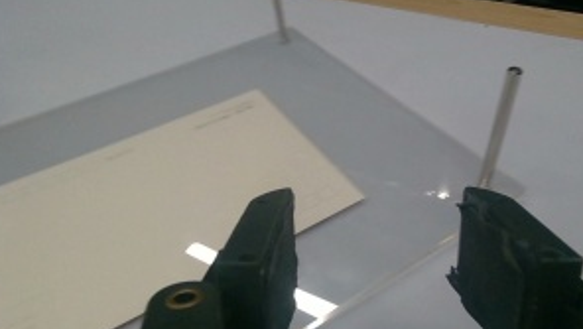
Is the distance from the camera to pixel [544, 30] smaller than the distance from the camera to pixel [459, 58]?
Answer: No
Looking from the camera, how much further away is pixel [463, 28] than pixel [558, 125]?
Answer: About 10.2cm
Quick sanity check: pixel [501, 81] more than 10cm out from the camera?
Answer: Yes
Is pixel [302, 298] set back farther from the camera than pixel [36, 10]?
Answer: No
how far pixel [544, 30] from pixel [302, 298]
Answer: About 33.7cm
How far is it from pixel [459, 58] over to pixel [558, 125]?
Answer: About 9.5cm
